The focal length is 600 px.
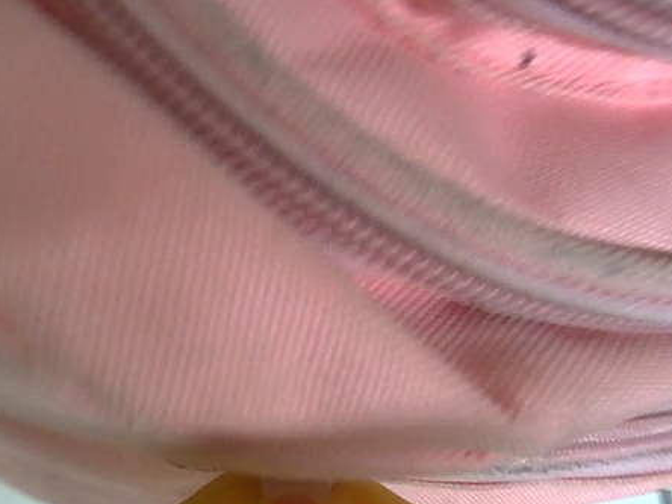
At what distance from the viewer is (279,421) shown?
0.302ft

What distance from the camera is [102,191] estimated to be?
9.2cm

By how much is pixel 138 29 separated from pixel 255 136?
1.05 inches

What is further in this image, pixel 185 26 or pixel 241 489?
pixel 185 26

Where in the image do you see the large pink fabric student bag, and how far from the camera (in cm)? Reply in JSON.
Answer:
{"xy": [253, 229], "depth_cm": 9.8}

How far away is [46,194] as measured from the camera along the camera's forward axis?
91 millimetres

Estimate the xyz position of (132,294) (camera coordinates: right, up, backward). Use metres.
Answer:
(-0.031, -0.006, -0.090)

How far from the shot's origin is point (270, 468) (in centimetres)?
9.3

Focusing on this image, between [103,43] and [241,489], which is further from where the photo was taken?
[103,43]

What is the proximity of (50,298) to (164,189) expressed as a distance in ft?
0.08

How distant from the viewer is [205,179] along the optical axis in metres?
0.10

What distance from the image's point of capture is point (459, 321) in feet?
0.41

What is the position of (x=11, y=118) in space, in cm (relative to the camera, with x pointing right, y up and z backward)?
(-5.3, 2.2, -9.5)

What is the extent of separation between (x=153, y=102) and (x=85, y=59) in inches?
0.55

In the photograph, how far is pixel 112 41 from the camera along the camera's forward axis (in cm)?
10.1

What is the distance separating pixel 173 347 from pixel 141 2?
58 millimetres

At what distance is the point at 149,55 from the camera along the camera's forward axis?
0.333 feet
